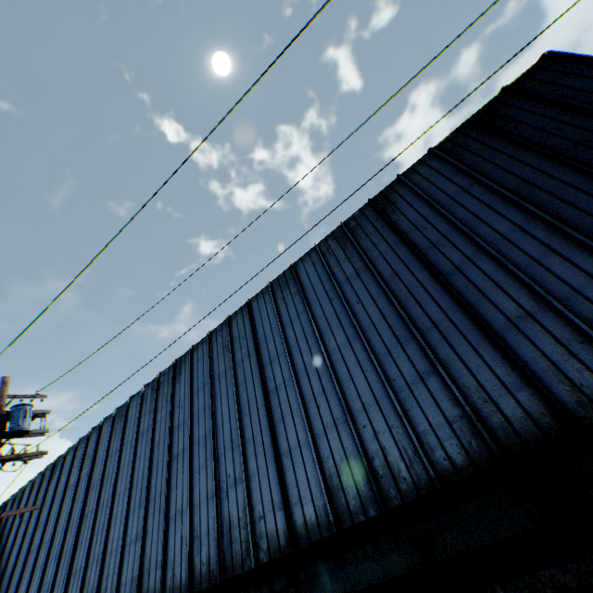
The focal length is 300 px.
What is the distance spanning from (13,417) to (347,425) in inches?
388

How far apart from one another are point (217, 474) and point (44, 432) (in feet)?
18.8

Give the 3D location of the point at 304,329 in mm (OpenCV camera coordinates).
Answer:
(302, 1259, 11352)

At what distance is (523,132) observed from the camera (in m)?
9.29

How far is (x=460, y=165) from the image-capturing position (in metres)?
10.1

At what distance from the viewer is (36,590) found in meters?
14.8

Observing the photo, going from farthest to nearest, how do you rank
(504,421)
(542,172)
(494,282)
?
(542,172)
(494,282)
(504,421)

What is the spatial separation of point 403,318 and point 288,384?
461 centimetres

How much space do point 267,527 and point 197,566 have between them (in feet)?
10.3

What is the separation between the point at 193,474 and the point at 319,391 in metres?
6.42

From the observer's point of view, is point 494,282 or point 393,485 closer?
point 393,485

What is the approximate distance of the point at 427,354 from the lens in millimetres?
8055

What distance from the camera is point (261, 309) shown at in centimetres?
1361

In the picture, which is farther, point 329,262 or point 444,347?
point 329,262

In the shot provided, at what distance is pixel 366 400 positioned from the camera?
8547 millimetres

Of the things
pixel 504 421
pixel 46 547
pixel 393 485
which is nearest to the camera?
pixel 504 421

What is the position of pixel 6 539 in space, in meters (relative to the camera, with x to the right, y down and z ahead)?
(-18.95, 15.92, 19.41)

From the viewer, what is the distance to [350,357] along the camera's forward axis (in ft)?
31.2

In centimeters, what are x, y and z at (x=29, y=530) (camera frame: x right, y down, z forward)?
(-1644, 1439, 1823)

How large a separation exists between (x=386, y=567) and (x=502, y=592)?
2.29 meters

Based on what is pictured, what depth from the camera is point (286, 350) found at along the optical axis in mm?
11258

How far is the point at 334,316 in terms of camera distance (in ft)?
35.2

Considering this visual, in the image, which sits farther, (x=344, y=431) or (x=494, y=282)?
(x=344, y=431)
